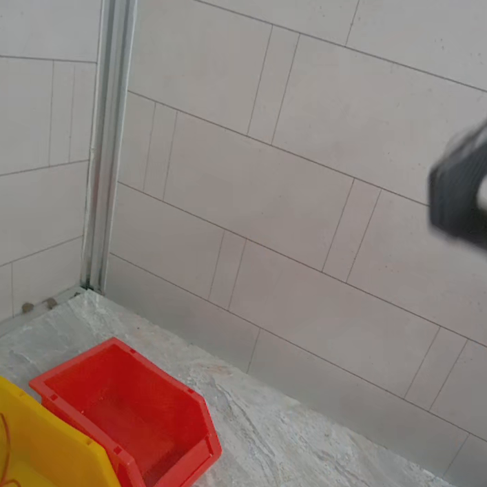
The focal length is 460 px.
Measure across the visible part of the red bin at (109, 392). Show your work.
Actual size ≈ 17.5 cm
Edges: (84, 352), (189, 486)
Size in pixels = √((189 − 84)² + (486 − 352)²) = 170 px
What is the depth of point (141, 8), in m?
0.617
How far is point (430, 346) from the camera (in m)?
0.616
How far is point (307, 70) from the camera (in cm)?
56.4
